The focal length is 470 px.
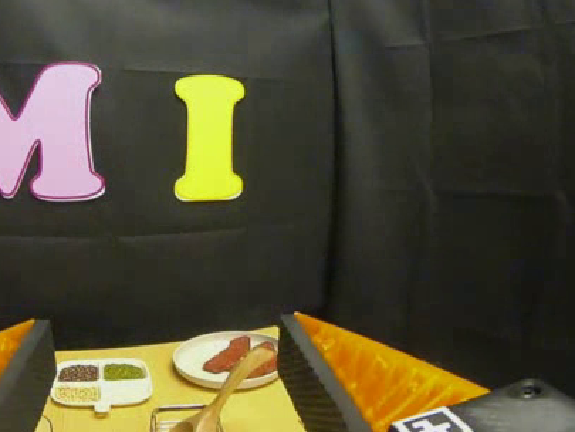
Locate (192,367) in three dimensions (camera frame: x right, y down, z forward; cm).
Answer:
(-14.8, 31.0, 75.9)

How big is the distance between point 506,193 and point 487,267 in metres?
0.188

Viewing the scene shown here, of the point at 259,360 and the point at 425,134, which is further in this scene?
the point at 425,134

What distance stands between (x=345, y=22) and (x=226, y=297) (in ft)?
2.944

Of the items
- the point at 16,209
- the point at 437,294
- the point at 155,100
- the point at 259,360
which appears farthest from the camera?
the point at 437,294

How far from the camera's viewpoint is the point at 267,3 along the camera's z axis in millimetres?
1051

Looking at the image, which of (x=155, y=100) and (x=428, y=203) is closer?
(x=155, y=100)

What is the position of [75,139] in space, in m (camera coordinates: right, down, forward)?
(-0.422, -0.166, 0.828)

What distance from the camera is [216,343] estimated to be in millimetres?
855

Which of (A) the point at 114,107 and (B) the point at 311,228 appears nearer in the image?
(A) the point at 114,107

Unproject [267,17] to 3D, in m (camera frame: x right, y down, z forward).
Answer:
(-0.031, -0.561, 1.052)

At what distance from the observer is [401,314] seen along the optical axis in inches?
44.19

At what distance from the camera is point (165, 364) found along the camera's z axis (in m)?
0.772

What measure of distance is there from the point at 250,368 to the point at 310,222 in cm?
71.2

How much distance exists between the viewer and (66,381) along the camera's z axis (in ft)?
2.093

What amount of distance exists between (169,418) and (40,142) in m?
0.649

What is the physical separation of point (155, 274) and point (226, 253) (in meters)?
0.174

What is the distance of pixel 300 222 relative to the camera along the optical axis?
114.4 cm

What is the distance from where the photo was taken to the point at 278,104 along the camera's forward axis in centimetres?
108.4

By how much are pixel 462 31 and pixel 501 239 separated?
56.2 centimetres

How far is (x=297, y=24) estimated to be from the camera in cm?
110.1

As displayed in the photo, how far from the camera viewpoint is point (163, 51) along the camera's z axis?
91.7cm

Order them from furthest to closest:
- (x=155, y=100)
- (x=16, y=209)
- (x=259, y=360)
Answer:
(x=155, y=100) → (x=16, y=209) → (x=259, y=360)
